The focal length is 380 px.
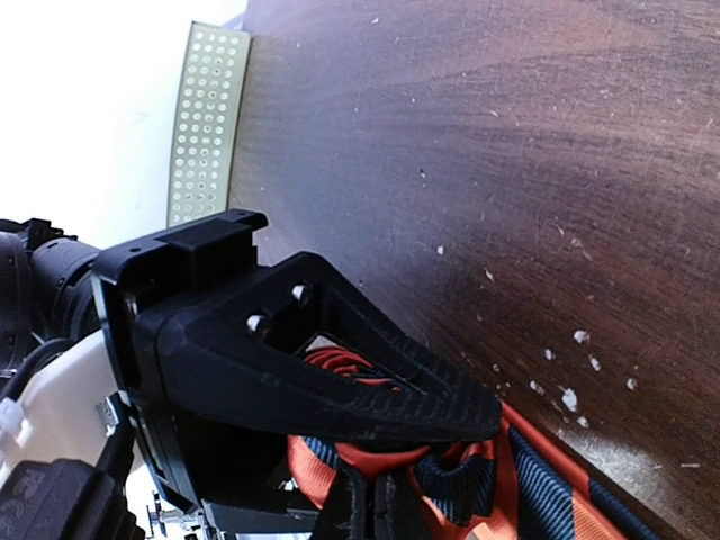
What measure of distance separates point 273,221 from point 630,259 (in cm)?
25.2

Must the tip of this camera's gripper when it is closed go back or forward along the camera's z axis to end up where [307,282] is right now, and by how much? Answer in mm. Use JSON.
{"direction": "forward", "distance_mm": 21}

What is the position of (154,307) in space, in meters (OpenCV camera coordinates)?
(-0.052, 0.010, 0.084)

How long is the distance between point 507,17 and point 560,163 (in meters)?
0.050

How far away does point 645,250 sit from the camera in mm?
63

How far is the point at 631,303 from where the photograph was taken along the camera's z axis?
0.066 meters

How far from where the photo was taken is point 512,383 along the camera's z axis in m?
0.094

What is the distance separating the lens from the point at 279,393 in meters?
0.076

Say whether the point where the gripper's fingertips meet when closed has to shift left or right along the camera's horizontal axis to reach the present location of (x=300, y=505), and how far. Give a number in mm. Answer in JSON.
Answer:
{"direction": "left", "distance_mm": 20}

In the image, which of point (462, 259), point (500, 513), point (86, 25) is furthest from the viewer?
point (86, 25)

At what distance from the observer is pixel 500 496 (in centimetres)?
8.5

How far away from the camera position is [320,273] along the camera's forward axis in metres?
0.118

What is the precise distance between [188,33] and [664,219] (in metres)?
0.501

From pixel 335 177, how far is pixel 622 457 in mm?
168

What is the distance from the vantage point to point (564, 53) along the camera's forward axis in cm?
7.6

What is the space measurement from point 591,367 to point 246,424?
7.9 centimetres

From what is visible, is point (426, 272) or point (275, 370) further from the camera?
point (426, 272)

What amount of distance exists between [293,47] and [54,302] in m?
0.248

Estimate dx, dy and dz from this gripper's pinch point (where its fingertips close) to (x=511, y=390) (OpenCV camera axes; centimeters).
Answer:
(3.7, -2.2, 0.2)

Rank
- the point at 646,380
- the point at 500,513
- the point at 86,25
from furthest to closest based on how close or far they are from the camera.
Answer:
the point at 86,25
the point at 500,513
the point at 646,380

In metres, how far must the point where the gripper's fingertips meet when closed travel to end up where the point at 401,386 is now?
0.025

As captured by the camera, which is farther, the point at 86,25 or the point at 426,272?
the point at 86,25

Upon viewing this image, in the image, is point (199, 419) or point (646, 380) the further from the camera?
point (199, 419)

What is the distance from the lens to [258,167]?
33.5 cm

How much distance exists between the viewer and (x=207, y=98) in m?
0.418

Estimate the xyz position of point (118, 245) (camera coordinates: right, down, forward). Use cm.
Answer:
(-6.4, -0.6, 8.5)

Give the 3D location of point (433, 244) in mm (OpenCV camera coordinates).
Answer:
(22, -8, 123)
